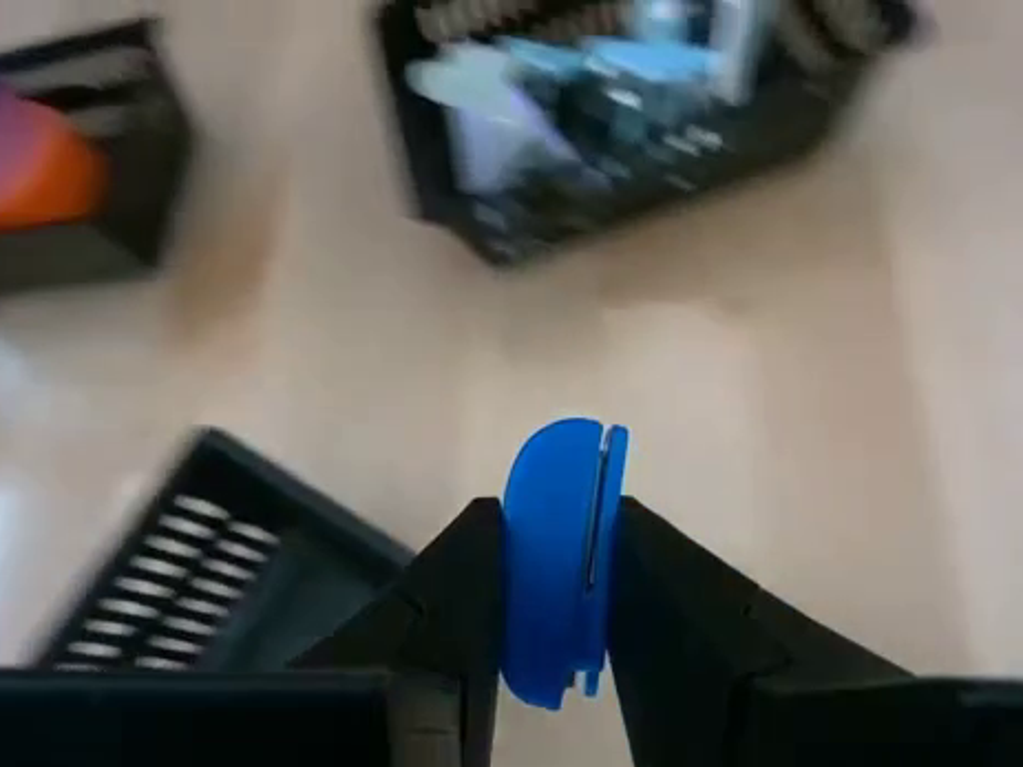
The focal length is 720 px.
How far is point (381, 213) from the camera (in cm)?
29.9
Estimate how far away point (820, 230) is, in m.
0.24
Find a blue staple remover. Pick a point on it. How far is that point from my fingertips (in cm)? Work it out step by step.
Where the fingertips would meet: at (547, 530), depth ≈ 11.0 cm
Blue staple remover: at (557, 560), depth ≈ 9.4 cm
Forward = object depth - fingertip depth = 9.4 - 11.0 = -1.6 cm
Right of the fingertips ≈ 0.0 cm
Down from the fingertips ≈ 0.1 cm
Distance = √(forward² + right² + down²) = √((-1.6)² + 0.0² + 0.1²) = 1.6 cm
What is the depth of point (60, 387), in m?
0.31
